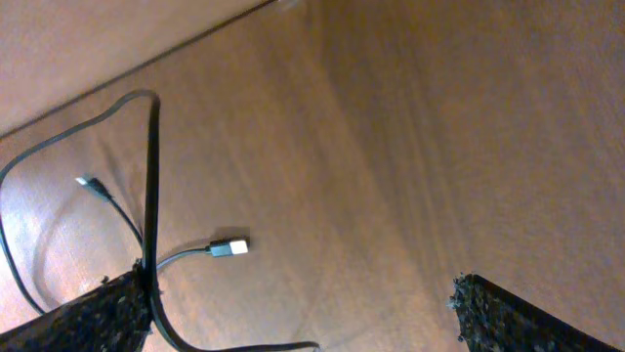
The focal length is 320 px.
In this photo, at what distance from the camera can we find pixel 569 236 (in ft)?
0.844

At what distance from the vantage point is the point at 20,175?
0.894ft

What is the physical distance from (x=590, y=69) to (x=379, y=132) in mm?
176

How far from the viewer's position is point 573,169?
25.5 cm

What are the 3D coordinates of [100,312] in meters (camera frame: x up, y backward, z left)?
(-0.031, -0.071, 0.048)

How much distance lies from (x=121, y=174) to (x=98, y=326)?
9.18 inches

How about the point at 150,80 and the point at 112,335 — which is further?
the point at 150,80

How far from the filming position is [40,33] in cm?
18.9

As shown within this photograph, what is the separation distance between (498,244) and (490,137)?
8.9 centimetres

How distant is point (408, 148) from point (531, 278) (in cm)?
14.9

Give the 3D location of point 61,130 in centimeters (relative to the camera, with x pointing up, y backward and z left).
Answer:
(3.9, -27.0, 21.7)

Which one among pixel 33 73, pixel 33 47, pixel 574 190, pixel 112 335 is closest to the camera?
pixel 112 335

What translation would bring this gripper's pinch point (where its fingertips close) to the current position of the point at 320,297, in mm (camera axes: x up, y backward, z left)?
(-68, -172, -7)

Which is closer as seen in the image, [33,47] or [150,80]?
[33,47]

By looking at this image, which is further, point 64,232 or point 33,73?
point 64,232

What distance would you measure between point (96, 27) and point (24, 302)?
248 mm

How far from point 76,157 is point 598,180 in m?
0.436

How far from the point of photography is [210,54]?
0.262 m

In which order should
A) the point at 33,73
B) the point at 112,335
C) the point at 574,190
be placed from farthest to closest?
the point at 574,190 → the point at 33,73 → the point at 112,335

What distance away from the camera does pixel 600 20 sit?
0.250 m

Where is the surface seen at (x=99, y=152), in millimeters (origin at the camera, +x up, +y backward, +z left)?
(21, -269, 184)

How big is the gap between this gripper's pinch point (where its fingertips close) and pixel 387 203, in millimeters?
178

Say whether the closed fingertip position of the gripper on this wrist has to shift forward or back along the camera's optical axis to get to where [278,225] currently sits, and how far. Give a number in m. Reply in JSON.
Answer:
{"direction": "forward", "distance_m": 0.171}

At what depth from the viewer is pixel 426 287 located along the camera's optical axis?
26.3cm

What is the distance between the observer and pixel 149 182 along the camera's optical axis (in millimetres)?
268

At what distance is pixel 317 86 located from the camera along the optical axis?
260 millimetres

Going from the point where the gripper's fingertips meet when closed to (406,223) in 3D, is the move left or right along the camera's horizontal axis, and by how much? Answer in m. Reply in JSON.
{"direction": "right", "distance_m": 0.078}
